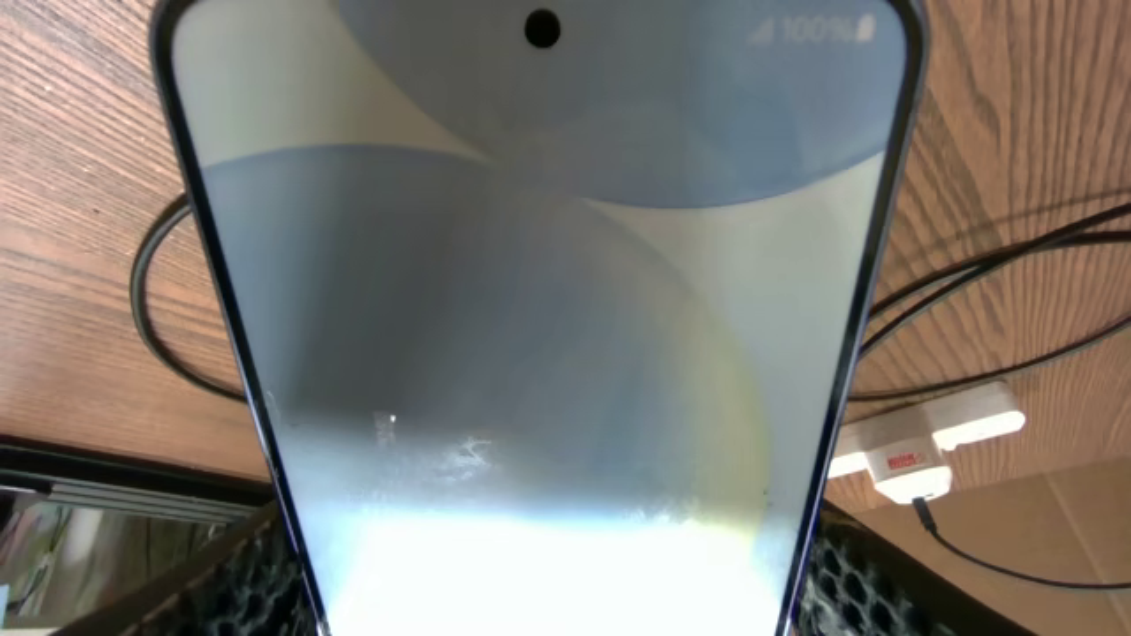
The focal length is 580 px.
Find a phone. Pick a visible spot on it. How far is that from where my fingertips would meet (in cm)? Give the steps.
Where the fingertips would meet: at (561, 522), depth ≈ 9.5 cm
Phone: at (539, 196), depth ≈ 5.8 cm
Ahead = object depth - fingertip depth = 5.8 - 9.5 = -3.7 cm
Right of the fingertips ≈ -0.2 cm
Down from the fingertips ≈ -4.6 cm
Distance = √(ahead² + right² + down²) = √((-3.7)² + (-0.2)² + (-4.6)²) = 5.9 cm
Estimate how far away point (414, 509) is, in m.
0.076
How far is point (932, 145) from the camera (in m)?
0.201
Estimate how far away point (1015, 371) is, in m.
0.392
